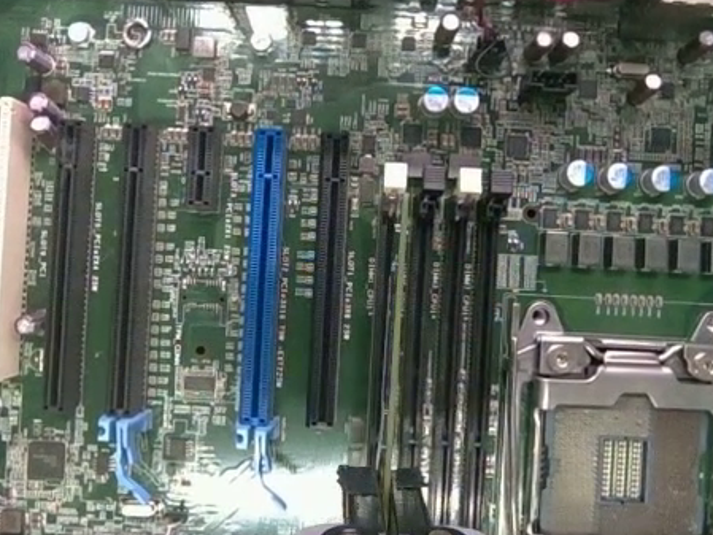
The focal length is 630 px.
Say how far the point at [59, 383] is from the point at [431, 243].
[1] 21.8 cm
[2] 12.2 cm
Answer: 2
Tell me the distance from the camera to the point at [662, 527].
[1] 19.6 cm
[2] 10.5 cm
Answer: 1
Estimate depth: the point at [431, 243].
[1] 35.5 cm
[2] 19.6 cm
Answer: 2
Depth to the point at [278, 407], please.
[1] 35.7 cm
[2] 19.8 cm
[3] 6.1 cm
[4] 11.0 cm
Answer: 2
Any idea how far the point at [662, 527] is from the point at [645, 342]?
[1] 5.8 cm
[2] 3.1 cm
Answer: 1
